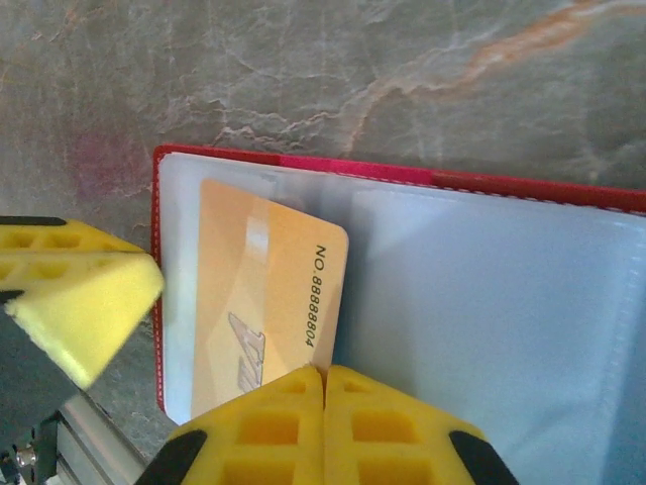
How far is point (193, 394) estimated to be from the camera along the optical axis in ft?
0.44

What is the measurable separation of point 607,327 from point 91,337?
12.5cm

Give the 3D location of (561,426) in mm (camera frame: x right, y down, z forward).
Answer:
(44, 35, 73)

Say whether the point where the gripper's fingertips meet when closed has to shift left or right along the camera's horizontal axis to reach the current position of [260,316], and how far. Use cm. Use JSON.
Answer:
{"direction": "left", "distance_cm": 1.8}

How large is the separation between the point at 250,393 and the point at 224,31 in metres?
0.10

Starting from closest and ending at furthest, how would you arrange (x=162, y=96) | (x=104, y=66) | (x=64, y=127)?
(x=162, y=96) < (x=104, y=66) < (x=64, y=127)

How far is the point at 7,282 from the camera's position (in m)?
0.10

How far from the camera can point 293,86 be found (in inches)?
4.15

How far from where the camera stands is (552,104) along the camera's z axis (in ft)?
0.23

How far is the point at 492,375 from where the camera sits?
0.08 meters

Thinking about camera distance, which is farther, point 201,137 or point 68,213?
point 68,213

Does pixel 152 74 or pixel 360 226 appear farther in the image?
pixel 152 74

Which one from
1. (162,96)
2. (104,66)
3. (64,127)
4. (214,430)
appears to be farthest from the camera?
(64,127)

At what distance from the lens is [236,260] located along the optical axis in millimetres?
108

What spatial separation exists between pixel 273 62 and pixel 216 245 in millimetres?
54

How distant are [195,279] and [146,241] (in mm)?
48

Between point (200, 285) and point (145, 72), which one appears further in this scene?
point (145, 72)

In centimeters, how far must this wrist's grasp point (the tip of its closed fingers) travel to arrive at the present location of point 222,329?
4.0

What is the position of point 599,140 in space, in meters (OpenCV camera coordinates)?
(0.046, -0.017, 0.067)

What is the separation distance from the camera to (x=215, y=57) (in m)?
0.12

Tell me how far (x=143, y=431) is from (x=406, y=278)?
154 mm

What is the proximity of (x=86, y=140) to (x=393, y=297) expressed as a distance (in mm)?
167

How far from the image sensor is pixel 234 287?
11.0 cm

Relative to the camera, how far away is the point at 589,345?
68mm

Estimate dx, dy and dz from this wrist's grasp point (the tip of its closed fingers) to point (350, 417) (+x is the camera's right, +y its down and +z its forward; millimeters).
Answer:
(4, -4, -24)

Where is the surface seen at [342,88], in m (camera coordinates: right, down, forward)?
(0.004, -0.037, 0.096)

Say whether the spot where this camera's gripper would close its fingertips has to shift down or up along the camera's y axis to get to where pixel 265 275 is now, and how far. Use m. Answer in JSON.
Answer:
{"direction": "up", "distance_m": 0.026}
